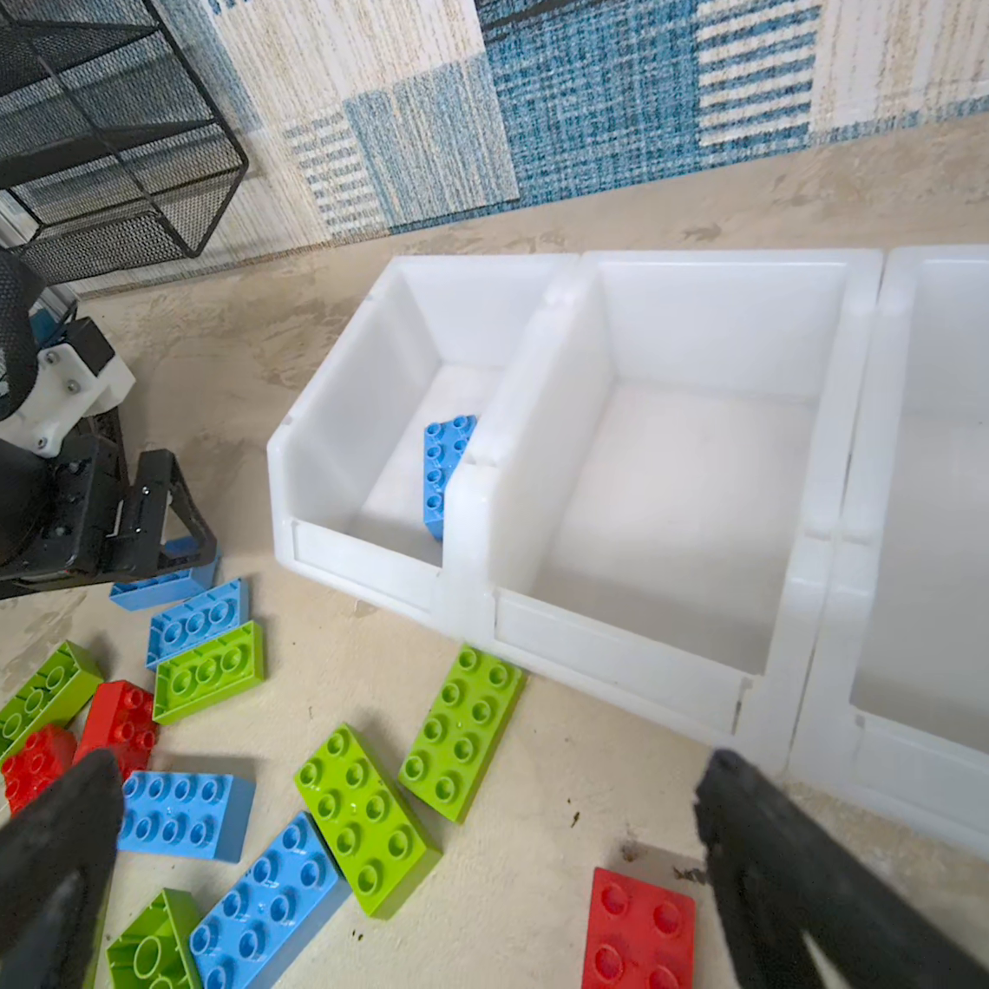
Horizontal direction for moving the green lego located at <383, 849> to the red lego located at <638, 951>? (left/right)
right
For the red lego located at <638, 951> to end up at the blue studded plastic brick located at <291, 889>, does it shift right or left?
left
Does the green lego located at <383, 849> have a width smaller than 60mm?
Yes
